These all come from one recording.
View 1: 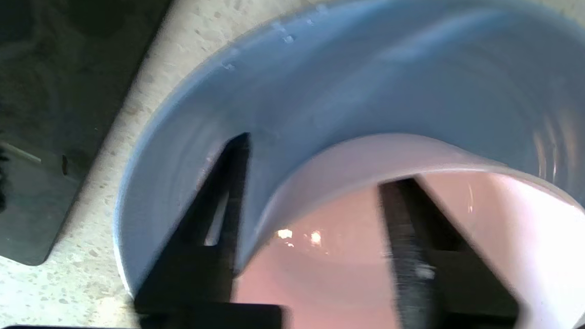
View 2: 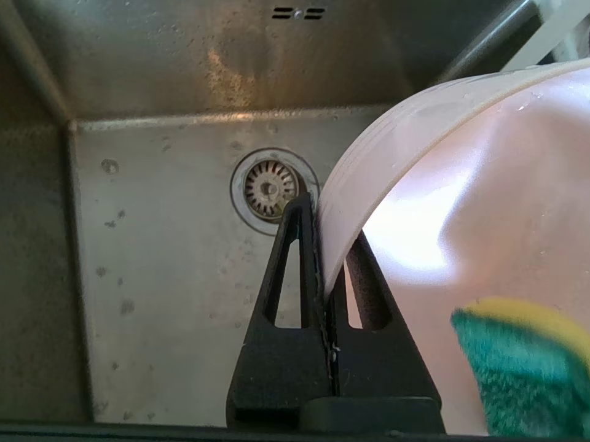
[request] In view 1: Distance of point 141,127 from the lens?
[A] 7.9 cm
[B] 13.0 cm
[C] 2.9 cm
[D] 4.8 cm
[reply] B
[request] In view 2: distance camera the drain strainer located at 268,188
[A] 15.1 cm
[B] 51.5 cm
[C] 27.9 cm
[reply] B
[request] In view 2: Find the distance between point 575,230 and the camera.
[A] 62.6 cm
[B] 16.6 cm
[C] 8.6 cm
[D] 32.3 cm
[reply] B
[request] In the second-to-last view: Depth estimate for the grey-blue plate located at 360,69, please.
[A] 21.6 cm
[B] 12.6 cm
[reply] B
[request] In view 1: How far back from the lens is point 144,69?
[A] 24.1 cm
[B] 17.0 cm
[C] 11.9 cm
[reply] C
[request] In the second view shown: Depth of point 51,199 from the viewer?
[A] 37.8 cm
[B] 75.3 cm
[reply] A
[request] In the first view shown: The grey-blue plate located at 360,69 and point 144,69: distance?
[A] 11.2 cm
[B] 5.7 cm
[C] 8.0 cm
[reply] C
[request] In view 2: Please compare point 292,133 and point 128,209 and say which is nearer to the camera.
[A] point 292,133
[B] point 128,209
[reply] B
